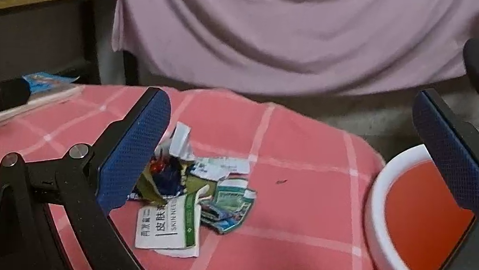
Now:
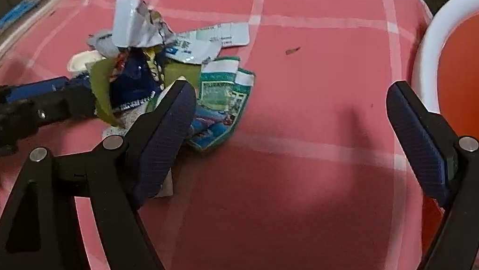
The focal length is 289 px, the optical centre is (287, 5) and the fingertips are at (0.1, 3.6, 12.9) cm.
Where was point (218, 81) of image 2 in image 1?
[232, 192]
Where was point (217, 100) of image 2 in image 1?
[230, 204]
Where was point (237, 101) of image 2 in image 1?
[244, 207]
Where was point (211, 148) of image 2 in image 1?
[227, 231]
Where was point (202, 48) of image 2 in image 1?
[215, 170]
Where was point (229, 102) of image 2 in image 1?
[240, 206]
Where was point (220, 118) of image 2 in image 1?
[233, 215]
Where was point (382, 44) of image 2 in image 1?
[345, 183]
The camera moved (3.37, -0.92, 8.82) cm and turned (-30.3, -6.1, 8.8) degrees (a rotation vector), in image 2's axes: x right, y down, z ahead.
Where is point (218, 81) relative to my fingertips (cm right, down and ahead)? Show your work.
In image 1: (232, 192)
Lens distortion: significant, but it mostly cancels in the depth
Corrected for the turn = (232, 192) rotated by (30.3, 6.1, -8.8) degrees = (284, 20)
Parallax in x = 284 - 218 = 66 px
Pixels from centre = 284 - 287 = -3 px
Depth = (focal length * move right - pixels from centre * move ahead) / parallax = (289 * 3.37 - (-3) * 8.82) / 66 = (973.93 - (-26.46)) / 66 = 1000.39 / 66 = 15.2 cm
Right of the camera: about -3.8 cm
Down from the camera: about 4.2 cm
Offset = (right, down, depth) - fingertips = (-3.8, 4.2, 15.2) - (0.1, 3.6, 12.9) = (-3.9, 0.6, 2.3) cm
Would the fingertips close on that exact spot? no
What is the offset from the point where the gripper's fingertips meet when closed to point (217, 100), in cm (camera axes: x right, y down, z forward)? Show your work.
In image 1: (230, 204)
Lens distortion: too large to triangulate
Depth by eye: about 15.1 cm
Right of the camera: about -3.9 cm
Down from the camera: about 5.3 cm
Offset = (right, down, depth) - fingertips = (-3.9, 5.3, 15.1) - (0.1, 3.6, 12.9) = (-4.0, 1.7, 2.2) cm
Would the fingertips close on that exact spot? no
